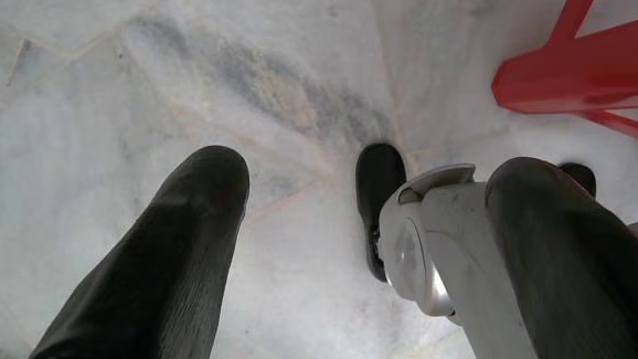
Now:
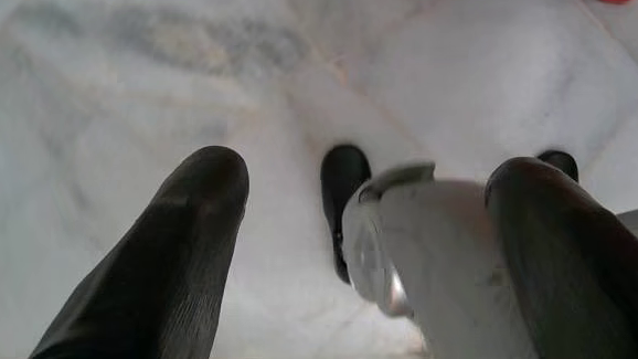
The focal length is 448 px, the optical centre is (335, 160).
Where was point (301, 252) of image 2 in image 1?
[327, 316]
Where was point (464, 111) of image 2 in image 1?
hidden
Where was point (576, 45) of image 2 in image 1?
[633, 204]
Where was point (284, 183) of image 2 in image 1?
[331, 250]
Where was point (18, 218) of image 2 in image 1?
[72, 206]
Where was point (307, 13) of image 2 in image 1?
[402, 103]
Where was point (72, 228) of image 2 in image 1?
[120, 231]
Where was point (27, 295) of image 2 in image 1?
[57, 279]
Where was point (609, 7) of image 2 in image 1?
out of view
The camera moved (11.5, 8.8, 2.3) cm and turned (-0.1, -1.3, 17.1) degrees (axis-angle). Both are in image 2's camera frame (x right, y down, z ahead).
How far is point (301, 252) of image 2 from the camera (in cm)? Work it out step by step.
In image 1: (327, 316)
Lens distortion: small
Without the rotation = (327, 316) rotated by (0.1, 1.3, -17.1) degrees = (383, 309)
Shift in x = 383 − 301 = 82 px
Pixels from centre = 383 − 335 = 48 px
Depth = (focal length × move right − pixels from centre × move ahead) ÷ shift = (448 × 11.5 − 48 × 2.3) ÷ 82 = (5152 − 110.4) ÷ 82 = 5041.6 ÷ 82 = 61.5 cm
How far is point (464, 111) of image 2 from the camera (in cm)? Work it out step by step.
In image 1: hidden, so can't triangulate
Depth by eye ≈ 60.7 cm
